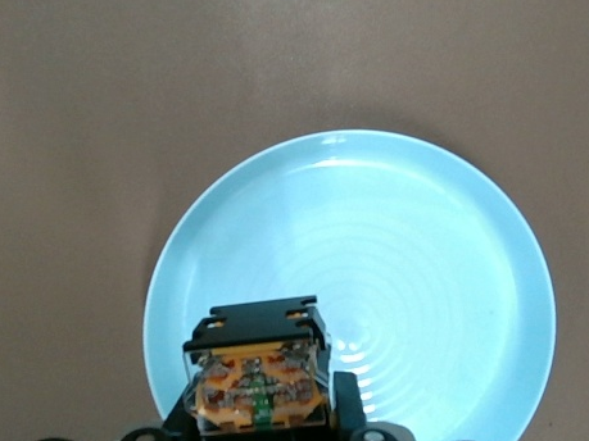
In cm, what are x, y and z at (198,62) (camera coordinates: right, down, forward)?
(-4.3, -7.1, 22.6)

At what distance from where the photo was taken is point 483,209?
227 millimetres

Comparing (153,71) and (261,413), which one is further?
(153,71)

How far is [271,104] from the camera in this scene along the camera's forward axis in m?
0.23

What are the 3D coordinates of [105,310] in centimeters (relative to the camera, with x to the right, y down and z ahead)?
(-8.9, 4.3, 23.7)

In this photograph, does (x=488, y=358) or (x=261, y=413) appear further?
(x=488, y=358)

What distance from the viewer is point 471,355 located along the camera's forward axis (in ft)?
0.79

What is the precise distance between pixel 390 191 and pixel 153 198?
0.11 m

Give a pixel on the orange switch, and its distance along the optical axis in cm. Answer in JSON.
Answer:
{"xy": [259, 378], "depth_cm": 12.5}

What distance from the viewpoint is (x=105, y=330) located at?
0.779 feet

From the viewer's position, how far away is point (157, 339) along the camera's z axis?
222 mm

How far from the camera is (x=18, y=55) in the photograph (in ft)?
0.73

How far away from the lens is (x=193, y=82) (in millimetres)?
227

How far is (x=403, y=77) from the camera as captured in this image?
230 millimetres

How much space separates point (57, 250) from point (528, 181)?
22.5 cm

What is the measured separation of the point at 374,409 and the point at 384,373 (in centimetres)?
1.9

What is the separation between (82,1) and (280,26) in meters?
0.09
